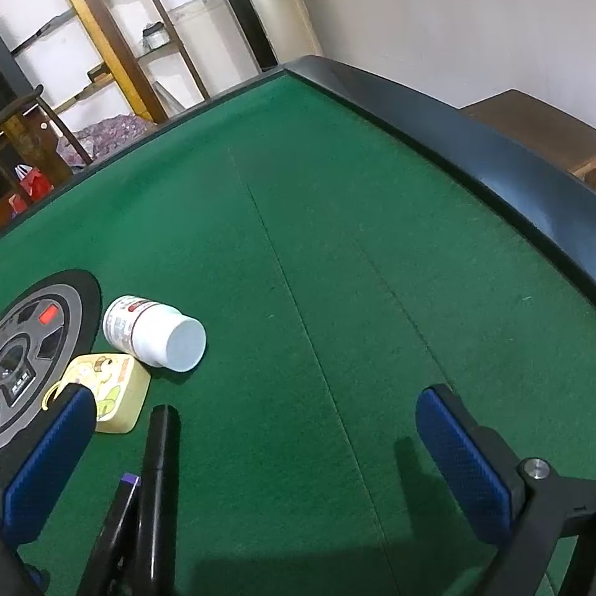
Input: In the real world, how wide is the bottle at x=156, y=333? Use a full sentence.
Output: A grasp on the bottle at x=156, y=333 requires a jaw opening of about 1.3 inches.
